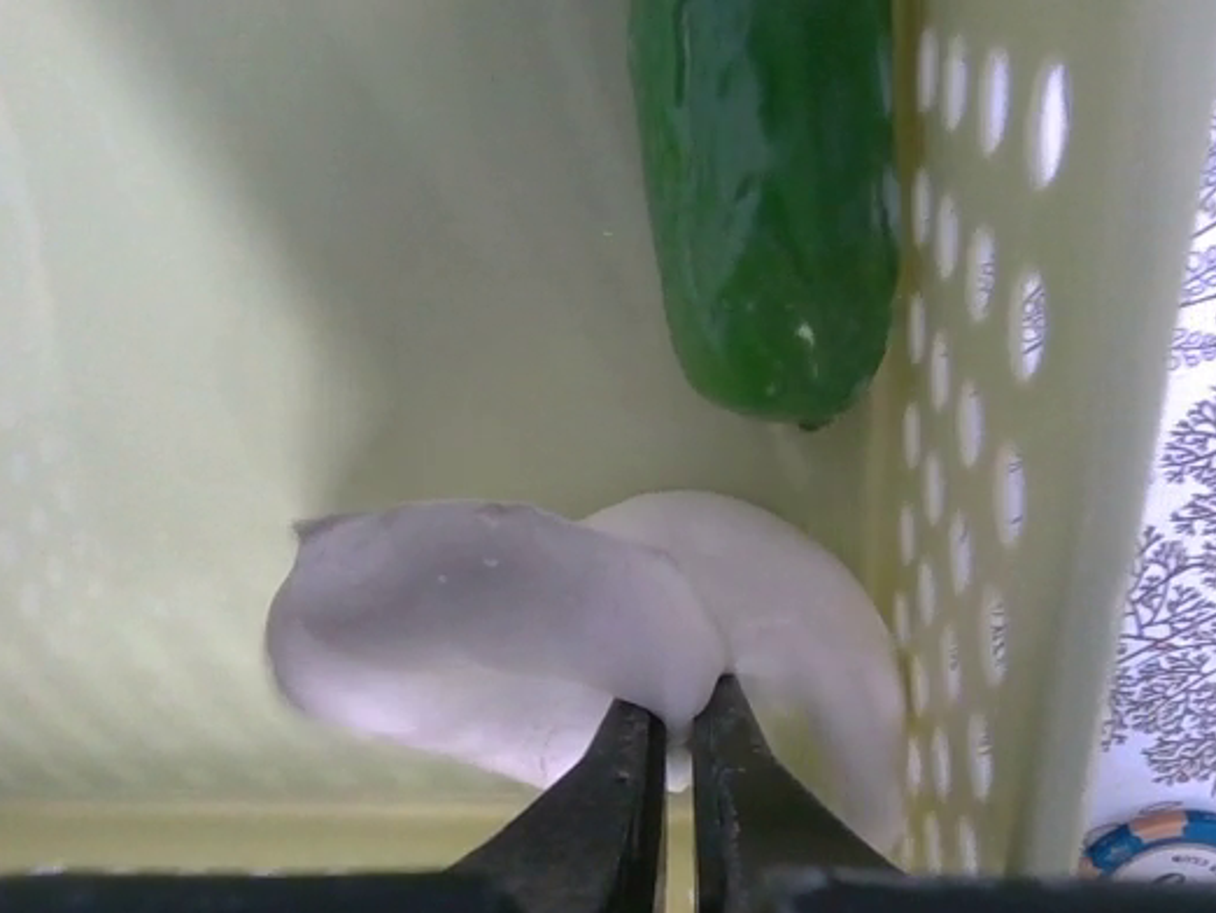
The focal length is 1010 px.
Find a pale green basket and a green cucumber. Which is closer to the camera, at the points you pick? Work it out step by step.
Pale green basket: at (173, 273), depth ≈ 15.3 cm
Green cucumber: at (755, 71), depth ≈ 11.4 cm
Depths: 11.4 < 15.3
Closer: green cucumber
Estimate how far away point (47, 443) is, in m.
0.170
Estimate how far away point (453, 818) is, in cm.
20.4
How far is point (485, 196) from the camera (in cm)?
14.4
